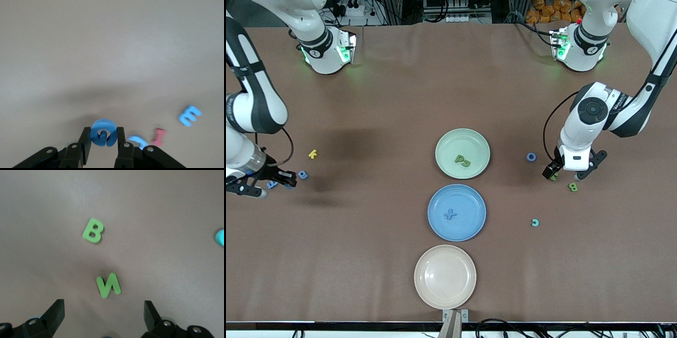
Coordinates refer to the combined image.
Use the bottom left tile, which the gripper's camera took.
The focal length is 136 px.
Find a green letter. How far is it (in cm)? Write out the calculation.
Pixel: (109, 286)
Opposite edges: (98, 288), (118, 282)
Size in pixels = √((118 - 98)² + (288 - 282)²) = 21 px
True size ≈ 3.0 cm
Depth = focal length · true size / size in pixels = 136 · 3.0 / 21 = 19.4 cm
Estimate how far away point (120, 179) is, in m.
0.194
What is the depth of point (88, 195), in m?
0.196
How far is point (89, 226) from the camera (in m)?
0.192
